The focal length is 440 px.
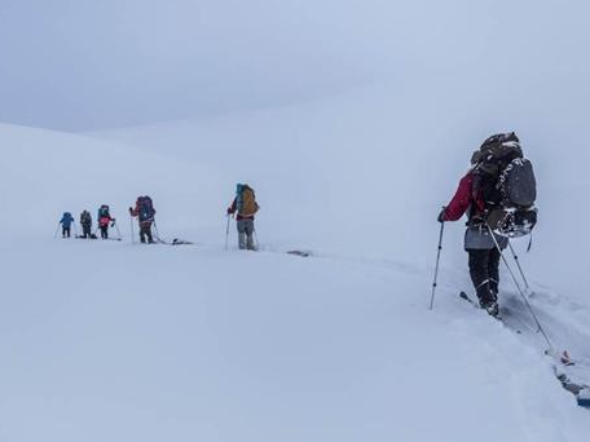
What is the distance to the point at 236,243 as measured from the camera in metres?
15.4

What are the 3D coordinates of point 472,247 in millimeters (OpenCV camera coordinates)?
(2284, 341, 5579)

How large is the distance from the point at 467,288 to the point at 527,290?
0.94 meters

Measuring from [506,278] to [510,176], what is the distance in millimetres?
3085

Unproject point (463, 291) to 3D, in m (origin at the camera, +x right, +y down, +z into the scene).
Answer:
(2.59, 1.08, 6.69)

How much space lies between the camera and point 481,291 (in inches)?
221

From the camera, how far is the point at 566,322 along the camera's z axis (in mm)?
5045

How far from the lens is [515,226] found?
519cm

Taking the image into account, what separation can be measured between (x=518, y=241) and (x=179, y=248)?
28.5 feet

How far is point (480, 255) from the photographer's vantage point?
563cm

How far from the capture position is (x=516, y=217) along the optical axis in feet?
17.0

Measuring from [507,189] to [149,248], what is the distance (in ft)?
32.1

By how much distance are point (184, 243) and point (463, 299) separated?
971 centimetres

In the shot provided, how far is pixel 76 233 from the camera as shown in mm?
22271

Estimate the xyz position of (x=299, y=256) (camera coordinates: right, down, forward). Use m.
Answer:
(0.11, 0.79, 9.93)

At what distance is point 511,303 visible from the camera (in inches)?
241

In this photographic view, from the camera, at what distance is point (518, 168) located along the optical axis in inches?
195
